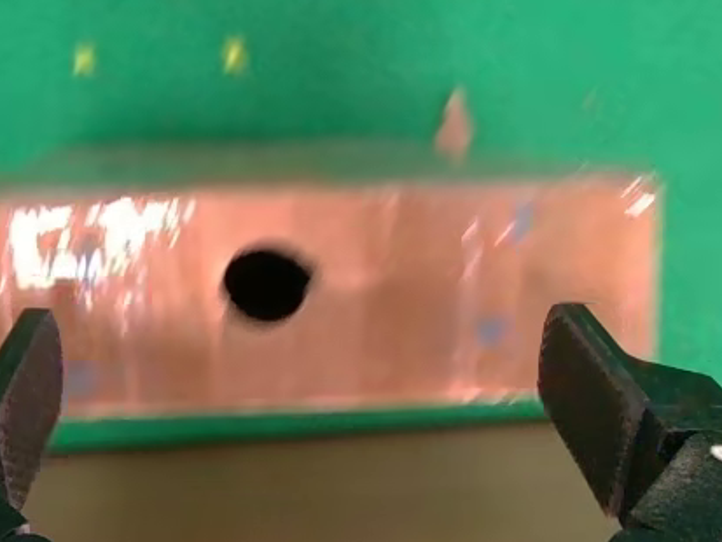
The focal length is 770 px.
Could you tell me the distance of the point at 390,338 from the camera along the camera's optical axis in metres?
0.25

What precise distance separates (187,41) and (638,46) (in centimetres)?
23.1

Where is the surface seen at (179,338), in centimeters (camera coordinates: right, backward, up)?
(-5.8, -23.8, -2.1)

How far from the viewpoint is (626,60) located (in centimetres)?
41.4

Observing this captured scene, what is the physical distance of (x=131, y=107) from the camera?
387 millimetres

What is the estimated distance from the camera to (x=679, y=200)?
17.07 inches

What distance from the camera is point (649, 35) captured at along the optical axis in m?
0.41

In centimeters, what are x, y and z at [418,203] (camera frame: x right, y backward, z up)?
(1.7, -24.3, 2.1)

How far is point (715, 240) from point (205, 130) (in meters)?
0.28

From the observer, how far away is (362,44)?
1.297 ft

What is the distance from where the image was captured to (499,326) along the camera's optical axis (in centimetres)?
25.2

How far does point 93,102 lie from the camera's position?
38.3 cm

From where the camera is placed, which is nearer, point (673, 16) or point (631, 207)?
point (631, 207)

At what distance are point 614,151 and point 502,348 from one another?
210 millimetres

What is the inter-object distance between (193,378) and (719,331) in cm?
32.9
